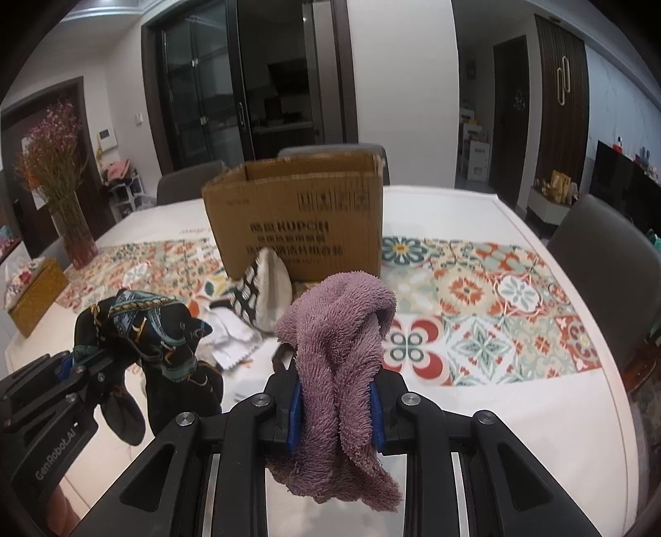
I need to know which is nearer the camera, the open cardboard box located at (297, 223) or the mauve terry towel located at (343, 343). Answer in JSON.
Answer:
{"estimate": "mauve terry towel"}
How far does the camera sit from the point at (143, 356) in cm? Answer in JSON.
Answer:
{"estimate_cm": 9.6}
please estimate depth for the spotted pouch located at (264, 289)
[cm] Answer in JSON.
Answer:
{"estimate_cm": 27.7}
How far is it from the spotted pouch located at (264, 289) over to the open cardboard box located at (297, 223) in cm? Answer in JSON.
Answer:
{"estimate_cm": 8.9}
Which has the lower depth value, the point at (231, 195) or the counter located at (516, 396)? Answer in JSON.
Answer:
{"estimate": "counter located at (516, 396)"}
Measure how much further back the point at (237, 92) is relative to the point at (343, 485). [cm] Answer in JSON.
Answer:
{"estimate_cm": 115.4}
